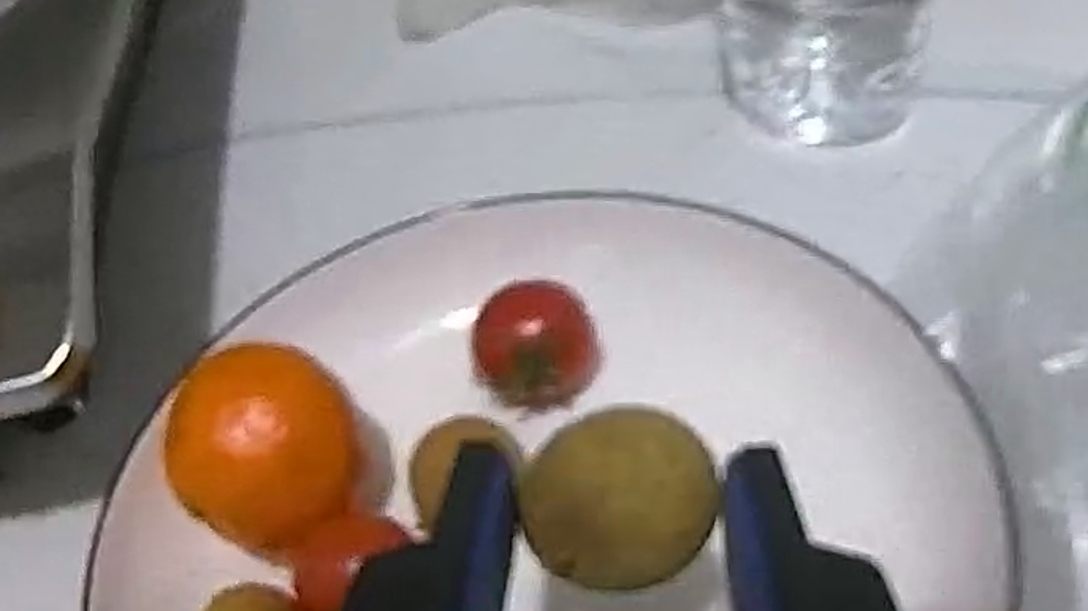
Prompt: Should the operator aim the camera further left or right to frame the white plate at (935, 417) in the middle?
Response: right

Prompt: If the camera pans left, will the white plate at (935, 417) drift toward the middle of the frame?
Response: no

